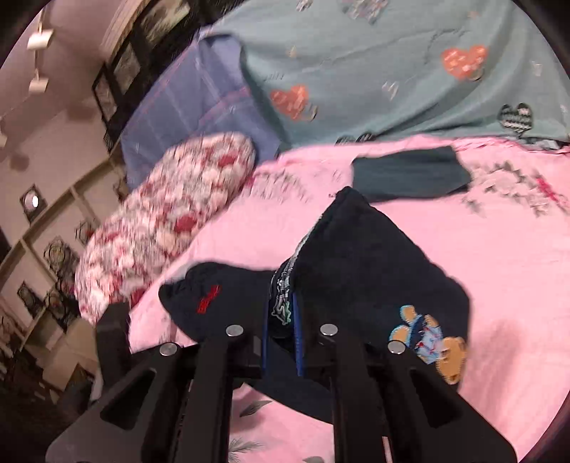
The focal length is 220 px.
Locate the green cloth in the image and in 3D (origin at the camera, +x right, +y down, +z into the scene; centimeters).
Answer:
(409,173), at (26.3, -12.2, 38.7)

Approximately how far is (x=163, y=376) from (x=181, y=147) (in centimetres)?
99.4

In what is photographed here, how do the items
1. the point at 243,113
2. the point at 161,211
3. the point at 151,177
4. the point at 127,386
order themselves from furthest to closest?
the point at 151,177, the point at 243,113, the point at 161,211, the point at 127,386

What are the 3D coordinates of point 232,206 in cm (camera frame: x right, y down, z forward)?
(-15.6, -8.0, 66.9)

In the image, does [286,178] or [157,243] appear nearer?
[157,243]

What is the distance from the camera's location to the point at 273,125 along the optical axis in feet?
2.388

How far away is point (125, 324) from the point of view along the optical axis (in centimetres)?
15.2

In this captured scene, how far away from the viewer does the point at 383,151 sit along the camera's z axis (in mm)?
501

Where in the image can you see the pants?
(360,263)

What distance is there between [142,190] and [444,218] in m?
0.998

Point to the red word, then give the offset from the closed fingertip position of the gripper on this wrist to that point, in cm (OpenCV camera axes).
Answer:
(208, 299), offset (-12.2, 7.4, 20.7)

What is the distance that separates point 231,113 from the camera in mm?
764

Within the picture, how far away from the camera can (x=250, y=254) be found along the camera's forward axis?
44.2 centimetres

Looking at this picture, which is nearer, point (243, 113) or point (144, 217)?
point (144, 217)

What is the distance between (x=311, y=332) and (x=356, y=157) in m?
0.518

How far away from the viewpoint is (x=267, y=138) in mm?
748

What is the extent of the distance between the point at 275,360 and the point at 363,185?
35.8 centimetres

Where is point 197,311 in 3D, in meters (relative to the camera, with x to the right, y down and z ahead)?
(-0.139, 0.130, 0.324)

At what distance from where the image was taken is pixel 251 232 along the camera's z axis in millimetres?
506

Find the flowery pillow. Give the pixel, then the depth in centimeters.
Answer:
(167,217), 56.5 centimeters

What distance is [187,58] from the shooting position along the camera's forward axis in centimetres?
62.8
